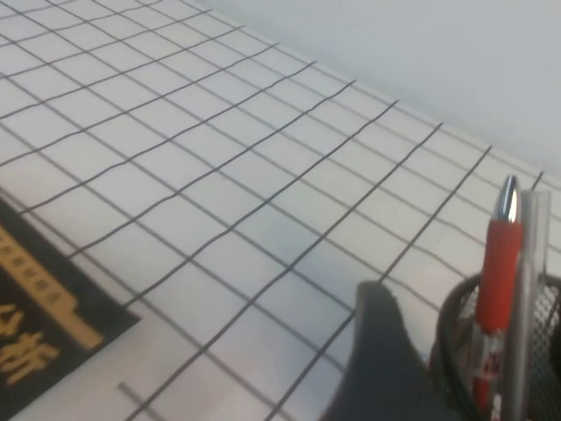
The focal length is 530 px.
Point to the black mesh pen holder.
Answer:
(445, 319)

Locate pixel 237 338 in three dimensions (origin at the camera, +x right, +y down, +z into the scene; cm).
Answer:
(-1.8, 6.3, 27.5)

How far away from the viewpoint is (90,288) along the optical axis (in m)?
0.28

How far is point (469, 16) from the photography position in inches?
17.13

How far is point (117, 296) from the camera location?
282 millimetres

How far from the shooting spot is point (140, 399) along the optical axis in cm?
24.2

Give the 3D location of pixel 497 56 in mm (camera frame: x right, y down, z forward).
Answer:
(184, -132, 439)

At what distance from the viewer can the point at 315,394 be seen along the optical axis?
0.847 feet

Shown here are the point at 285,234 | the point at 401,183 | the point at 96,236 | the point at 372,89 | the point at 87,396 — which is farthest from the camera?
the point at 372,89

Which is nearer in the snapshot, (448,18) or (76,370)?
(76,370)

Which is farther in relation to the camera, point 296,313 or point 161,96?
point 161,96

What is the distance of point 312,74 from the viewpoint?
20.16 inches

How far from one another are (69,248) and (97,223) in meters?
0.03

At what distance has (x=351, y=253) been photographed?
1.113ft

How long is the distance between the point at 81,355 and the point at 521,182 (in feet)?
1.17

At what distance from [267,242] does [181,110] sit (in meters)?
0.16

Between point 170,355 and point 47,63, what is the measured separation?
11.82 inches

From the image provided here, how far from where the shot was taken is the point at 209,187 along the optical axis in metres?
0.36
